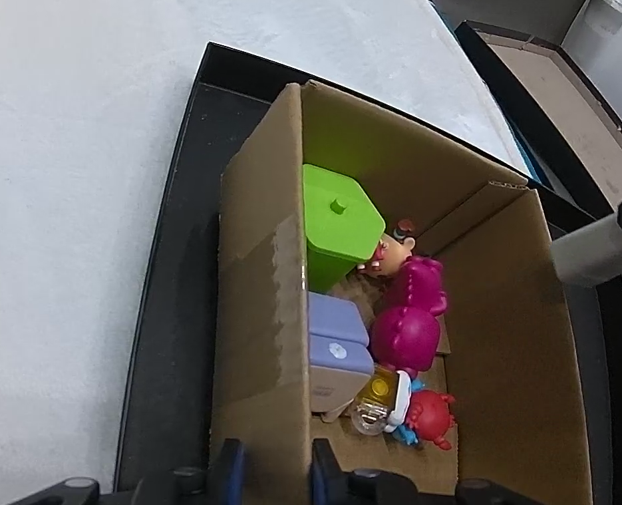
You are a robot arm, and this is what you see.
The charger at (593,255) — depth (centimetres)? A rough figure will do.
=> About 21 centimetres
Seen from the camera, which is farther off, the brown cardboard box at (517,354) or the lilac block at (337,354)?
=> The brown cardboard box
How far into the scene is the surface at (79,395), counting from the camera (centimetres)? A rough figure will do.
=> About 20 centimetres
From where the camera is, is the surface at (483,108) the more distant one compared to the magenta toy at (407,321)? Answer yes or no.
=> Yes
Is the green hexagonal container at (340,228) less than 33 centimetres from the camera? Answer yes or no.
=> Yes
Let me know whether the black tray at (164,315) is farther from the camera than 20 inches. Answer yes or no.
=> No
